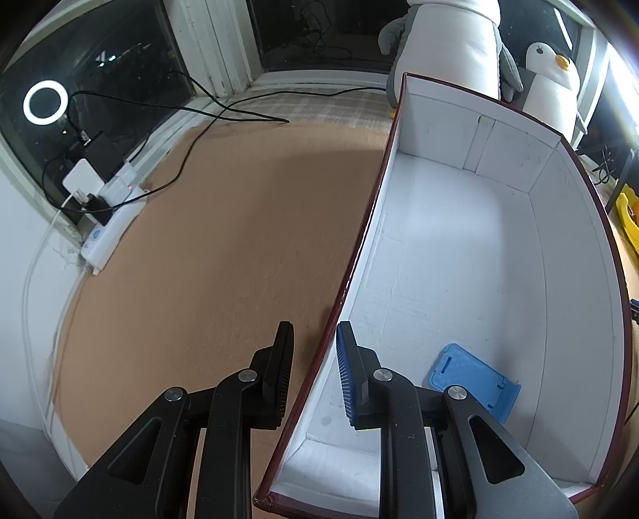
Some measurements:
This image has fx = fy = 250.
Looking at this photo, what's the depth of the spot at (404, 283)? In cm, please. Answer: 17.9 cm
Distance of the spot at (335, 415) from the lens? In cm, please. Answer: 14.0 cm
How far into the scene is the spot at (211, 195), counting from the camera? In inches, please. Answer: 9.9 in
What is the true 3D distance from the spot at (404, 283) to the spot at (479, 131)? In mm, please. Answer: 184 mm
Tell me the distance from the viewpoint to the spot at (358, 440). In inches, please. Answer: 5.1 in
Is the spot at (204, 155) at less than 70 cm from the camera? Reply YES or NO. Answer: YES
